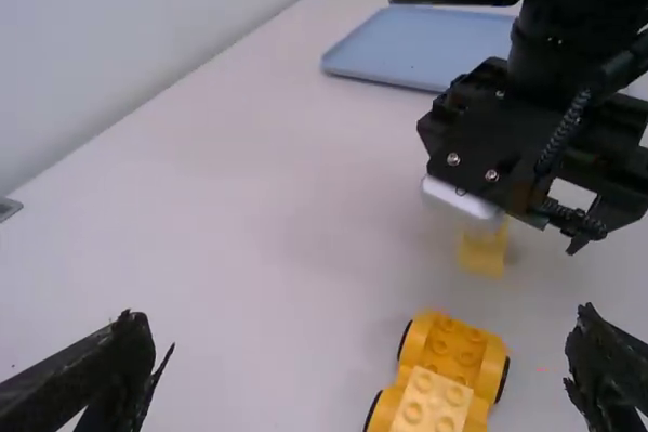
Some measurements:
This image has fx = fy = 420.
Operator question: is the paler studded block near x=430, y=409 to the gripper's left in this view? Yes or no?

no

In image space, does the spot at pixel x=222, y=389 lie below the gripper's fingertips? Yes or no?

yes

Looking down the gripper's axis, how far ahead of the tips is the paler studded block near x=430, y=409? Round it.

approximately 7 centimetres

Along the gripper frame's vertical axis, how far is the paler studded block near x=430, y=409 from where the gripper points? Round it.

12 centimetres down

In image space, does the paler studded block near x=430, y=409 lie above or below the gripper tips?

below

